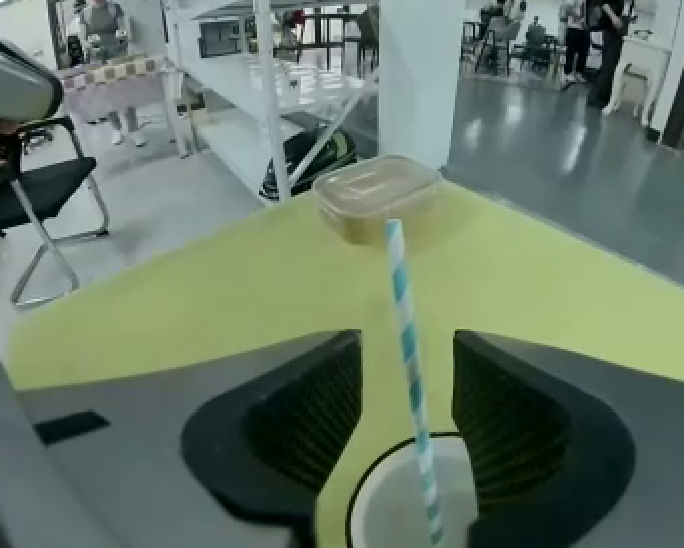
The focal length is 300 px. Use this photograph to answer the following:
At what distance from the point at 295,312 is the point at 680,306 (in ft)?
1.399

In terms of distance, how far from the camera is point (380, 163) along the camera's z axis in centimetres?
42.1

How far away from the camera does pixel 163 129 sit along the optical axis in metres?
2.992

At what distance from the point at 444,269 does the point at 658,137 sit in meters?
2.664

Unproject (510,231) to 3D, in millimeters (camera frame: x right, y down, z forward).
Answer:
(217, -47, 353)

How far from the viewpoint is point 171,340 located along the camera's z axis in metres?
0.301

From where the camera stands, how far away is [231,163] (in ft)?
5.993

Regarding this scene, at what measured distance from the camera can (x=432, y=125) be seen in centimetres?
108.1

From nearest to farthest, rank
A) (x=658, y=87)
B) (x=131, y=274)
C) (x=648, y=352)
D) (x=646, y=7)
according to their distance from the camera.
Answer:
(x=648, y=352), (x=131, y=274), (x=658, y=87), (x=646, y=7)

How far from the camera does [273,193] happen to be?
130.8cm

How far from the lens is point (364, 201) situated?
0.355 metres

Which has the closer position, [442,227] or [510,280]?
[510,280]

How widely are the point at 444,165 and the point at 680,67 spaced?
2106 millimetres

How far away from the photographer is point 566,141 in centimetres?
148.6

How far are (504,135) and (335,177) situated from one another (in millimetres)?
1754

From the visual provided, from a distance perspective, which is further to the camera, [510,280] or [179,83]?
[179,83]

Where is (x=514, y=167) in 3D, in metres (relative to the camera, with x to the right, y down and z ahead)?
(0.867, -0.507, 1.297)

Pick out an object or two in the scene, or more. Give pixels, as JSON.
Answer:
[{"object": "straw", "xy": [408, 358]}]
